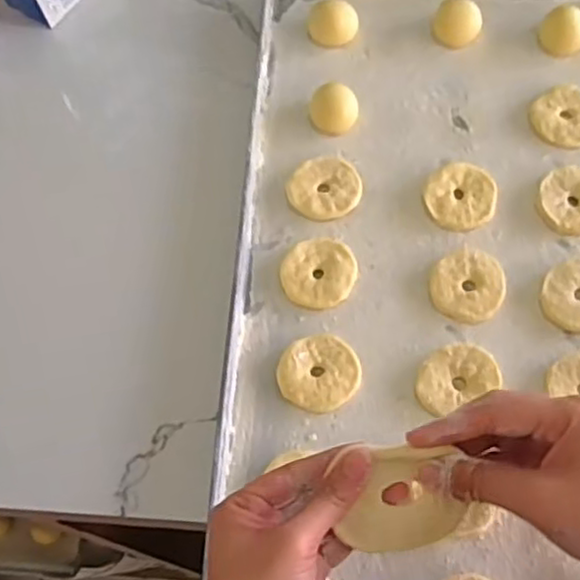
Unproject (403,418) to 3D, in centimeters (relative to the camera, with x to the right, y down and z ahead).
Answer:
(8.4, 9.5, 50.2)

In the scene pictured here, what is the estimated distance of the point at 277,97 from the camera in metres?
0.636

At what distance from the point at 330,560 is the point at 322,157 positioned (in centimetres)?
35.2

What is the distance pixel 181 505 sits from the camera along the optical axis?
484 mm

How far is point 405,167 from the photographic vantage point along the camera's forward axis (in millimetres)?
600

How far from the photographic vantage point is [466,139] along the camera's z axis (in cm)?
60.7

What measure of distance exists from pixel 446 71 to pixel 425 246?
0.584ft

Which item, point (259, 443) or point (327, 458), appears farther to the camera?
point (259, 443)

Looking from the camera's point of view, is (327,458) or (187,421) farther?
(187,421)

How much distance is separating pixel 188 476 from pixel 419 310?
21.4 cm

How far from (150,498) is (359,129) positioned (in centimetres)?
34.8

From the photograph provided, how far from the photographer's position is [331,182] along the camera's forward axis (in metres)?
0.589

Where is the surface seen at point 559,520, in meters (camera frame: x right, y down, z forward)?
(0.121, 0.103, 0.293)

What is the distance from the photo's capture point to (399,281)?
551 millimetres

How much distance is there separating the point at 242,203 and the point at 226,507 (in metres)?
0.291

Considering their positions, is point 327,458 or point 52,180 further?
point 52,180

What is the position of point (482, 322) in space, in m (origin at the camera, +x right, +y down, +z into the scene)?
(0.148, 0.026, 0.524)

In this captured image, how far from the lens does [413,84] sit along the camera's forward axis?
0.636 meters

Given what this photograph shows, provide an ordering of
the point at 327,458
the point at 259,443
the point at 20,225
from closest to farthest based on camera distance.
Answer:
the point at 327,458
the point at 259,443
the point at 20,225

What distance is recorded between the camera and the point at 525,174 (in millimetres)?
581

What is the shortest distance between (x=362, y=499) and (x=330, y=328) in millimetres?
207

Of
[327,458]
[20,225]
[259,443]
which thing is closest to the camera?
[327,458]

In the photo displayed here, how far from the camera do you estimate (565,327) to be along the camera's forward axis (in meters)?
0.513
